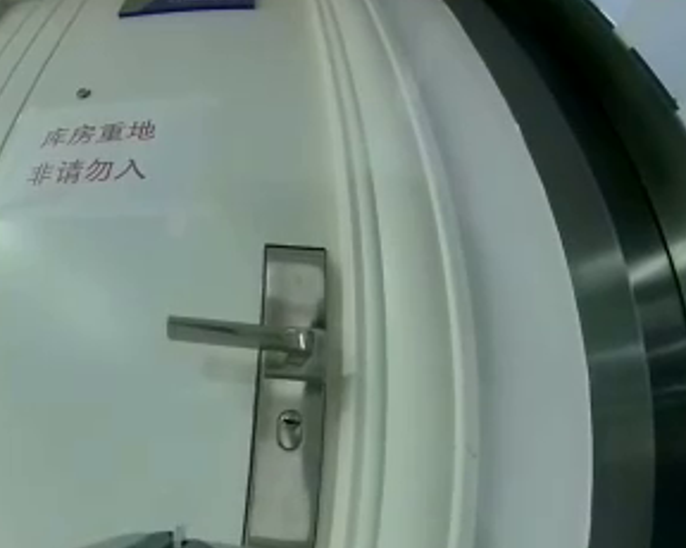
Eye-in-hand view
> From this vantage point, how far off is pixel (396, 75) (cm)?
Close to 55.9 centimetres.
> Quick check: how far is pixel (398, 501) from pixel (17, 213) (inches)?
approx 22.7 inches
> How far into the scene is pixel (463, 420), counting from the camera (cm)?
Roughly 32.7 centimetres from the viewpoint.
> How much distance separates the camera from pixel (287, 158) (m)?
About 0.498 metres from the camera.
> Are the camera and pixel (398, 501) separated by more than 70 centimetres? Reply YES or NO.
NO
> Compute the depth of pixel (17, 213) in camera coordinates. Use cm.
36.2 centimetres from the camera.
